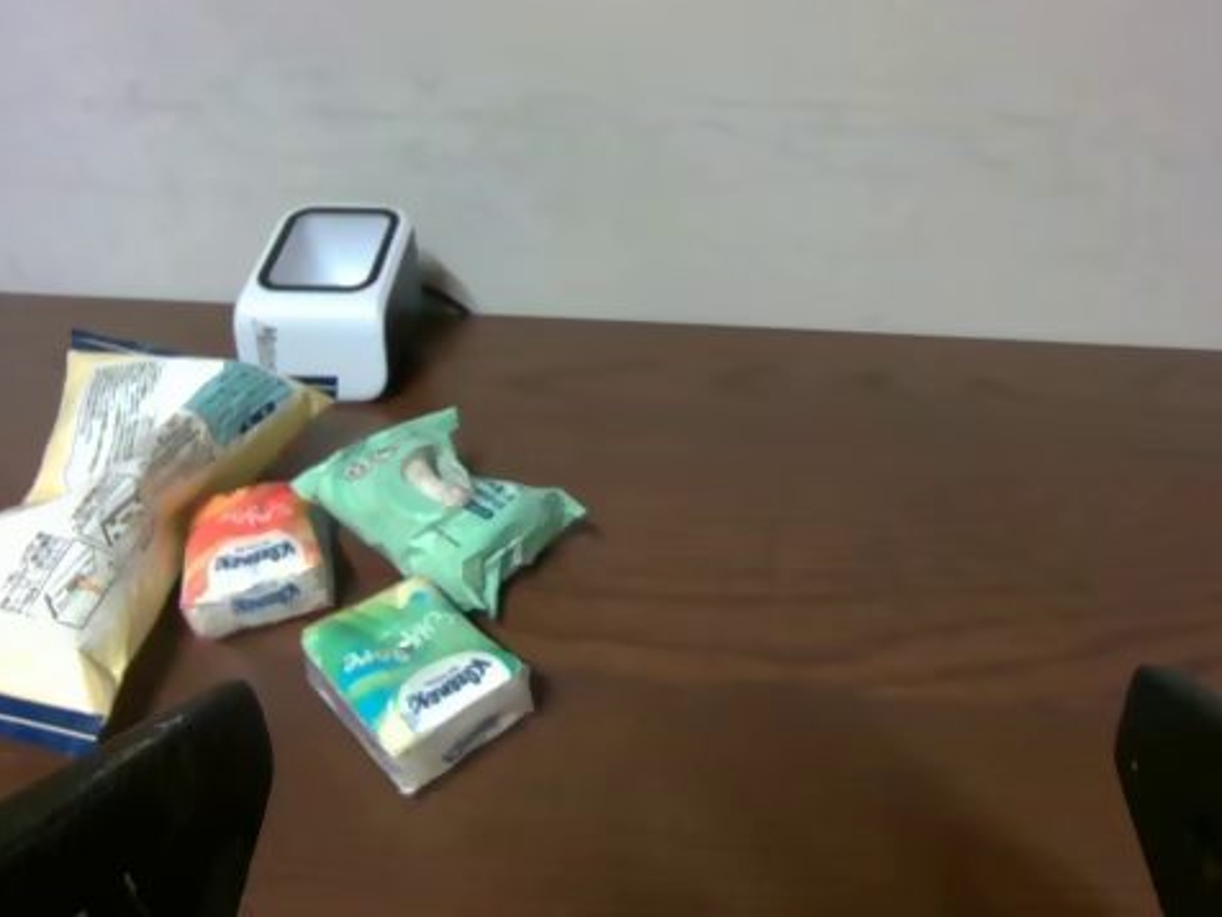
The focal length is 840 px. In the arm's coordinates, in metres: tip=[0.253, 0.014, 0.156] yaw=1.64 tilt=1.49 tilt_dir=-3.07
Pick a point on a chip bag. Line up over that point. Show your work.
Chip bag: pixel (11, 607)
Spot straight below the gripper: below the image
Offset right in the image ≈ -0.229 m
Offset up in the image ≈ 0.151 m
Image right, in the arm's axes = (cos(yaw), sin(yaw)) = (cos(1.64), sin(1.64)) = (-0.069, 0.998)
Image up, in the arm's axes = (-sin(yaw), cos(yaw)) = (-0.998, -0.069)
Move = offset right * image right + offset up * image up = -0.229 * (-0.069, 0.998) + 0.151 * (-0.998, -0.069) = (-0.135, -0.239) m
Goal = tip + move = (0.253, 0.014) + (-0.135, -0.239) = (0.118, -0.225) m
Distance to move = sqrt((-0.135)^2 + (-0.239)^2) = 0.274 m
Already lined up (within 0.02 m)? 0.274 >= 0.02, so no
